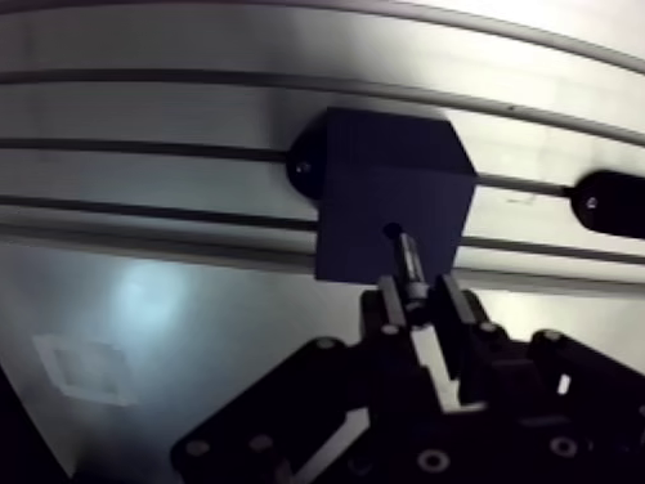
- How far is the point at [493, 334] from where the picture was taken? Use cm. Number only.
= 13.3
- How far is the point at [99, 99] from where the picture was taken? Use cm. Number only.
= 28.2
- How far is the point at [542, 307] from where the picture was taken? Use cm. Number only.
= 35.9
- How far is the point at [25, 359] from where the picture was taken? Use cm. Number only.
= 42.5
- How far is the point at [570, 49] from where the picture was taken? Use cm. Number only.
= 25.7
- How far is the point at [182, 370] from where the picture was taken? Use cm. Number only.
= 41.7
